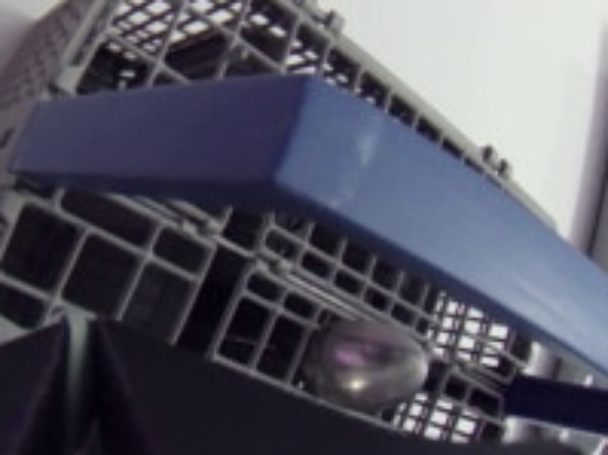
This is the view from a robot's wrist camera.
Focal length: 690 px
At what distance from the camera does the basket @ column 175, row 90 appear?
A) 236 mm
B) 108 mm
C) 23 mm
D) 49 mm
B
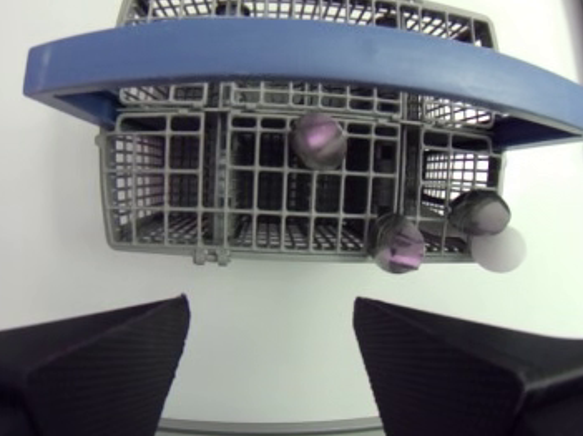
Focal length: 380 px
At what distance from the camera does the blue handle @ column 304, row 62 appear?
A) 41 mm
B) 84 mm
B
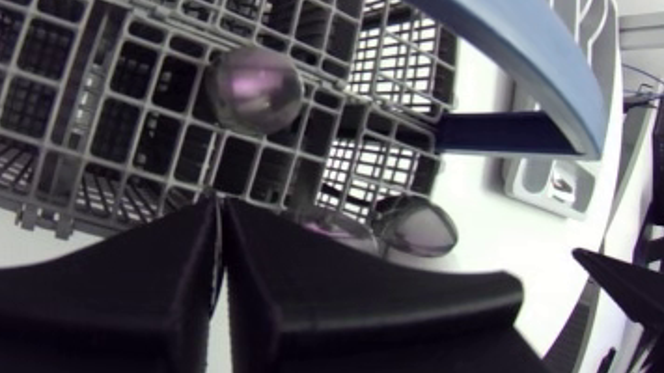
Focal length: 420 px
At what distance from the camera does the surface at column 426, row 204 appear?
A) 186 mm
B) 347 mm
A
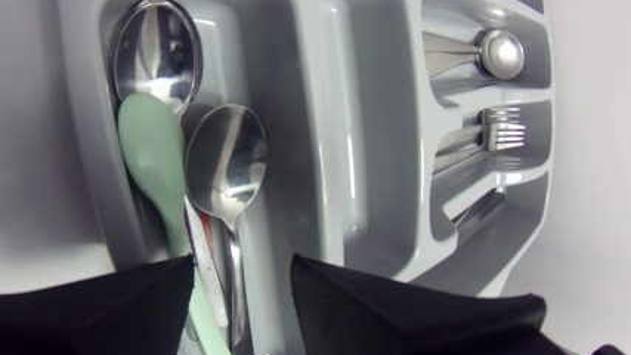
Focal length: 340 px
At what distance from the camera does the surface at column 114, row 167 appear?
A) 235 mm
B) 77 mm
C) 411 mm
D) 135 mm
B
